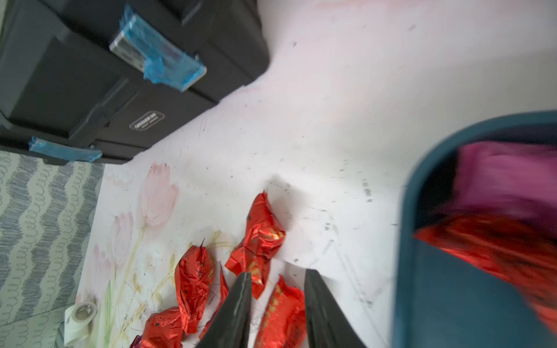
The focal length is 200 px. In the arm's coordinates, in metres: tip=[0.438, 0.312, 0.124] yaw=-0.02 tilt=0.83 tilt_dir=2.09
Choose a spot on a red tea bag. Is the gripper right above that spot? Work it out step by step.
Red tea bag: at (194, 272)
Where the gripper would land: (332, 250)
Gap right in the image ≈ -0.158 m
Gap up in the image ≈ -0.032 m
Image right, in the arm's axes = (cos(yaw), sin(yaw)) = (cos(-0.02), sin(-0.02)) = (1.000, -0.020)
Image up, in the arm's axes = (-sin(yaw), cos(yaw)) = (0.020, 1.000)
Move = gap right × image right + gap up × image up = -0.158 × (1.000, -0.020) + (-0.032) × (0.020, 1.000) = (-0.159, -0.029) m
Target = tip + move = (0.438, 0.312) + (-0.159, -0.029) = (0.279, 0.283) m
Length of the move = √((-0.159)² + (-0.029)²) = 0.162 m
Lined up (within 0.02 m)? 0.162 ≥ 0.02, so no
